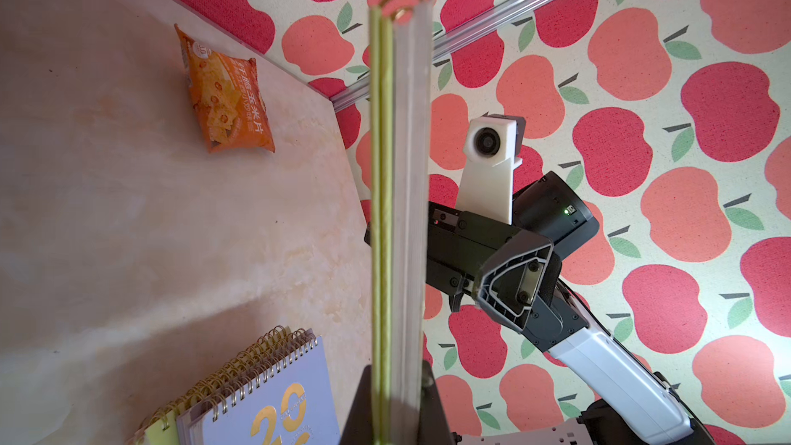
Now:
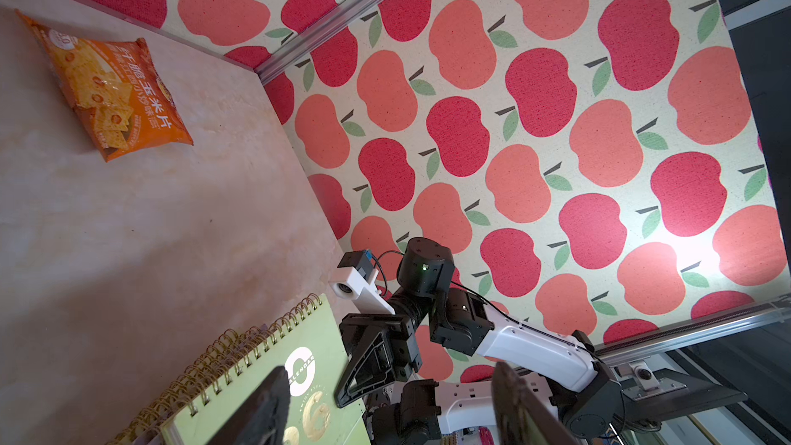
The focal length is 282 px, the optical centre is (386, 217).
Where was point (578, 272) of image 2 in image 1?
[642, 352]
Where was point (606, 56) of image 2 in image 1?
[689, 122]
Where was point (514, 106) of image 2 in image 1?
[580, 161]
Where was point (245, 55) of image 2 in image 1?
[324, 85]
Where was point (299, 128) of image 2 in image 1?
[360, 155]
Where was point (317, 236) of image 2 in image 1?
[361, 258]
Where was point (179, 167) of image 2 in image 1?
[260, 169]
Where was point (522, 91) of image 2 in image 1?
[589, 147]
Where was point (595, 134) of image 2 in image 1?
[671, 201]
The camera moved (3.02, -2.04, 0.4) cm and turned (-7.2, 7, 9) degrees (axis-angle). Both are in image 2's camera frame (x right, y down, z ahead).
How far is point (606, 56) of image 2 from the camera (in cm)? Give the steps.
Match in image 1: (689, 122)
Lens distortion: small, but non-square pixels can throw off triangulation
Estimated depth ≈ 61.5 cm
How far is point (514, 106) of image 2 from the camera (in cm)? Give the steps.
Match in image 1: (580, 161)
Lens distortion: small
With the camera's turn undone = (580, 161) rotated by (7.2, -7, -9) degrees = (526, 102)
Shift in x = 526 − 514 = 12 px
Pixels from centre = 526 − 386 = 140 px
Depth = (focal length × move right − pixels from centre × move ahead) / shift = (282 × 3.02 − 140 × 0.4) / 12 = (851.64 − 56) / 12 = 795.64 / 12 = 66.3 cm
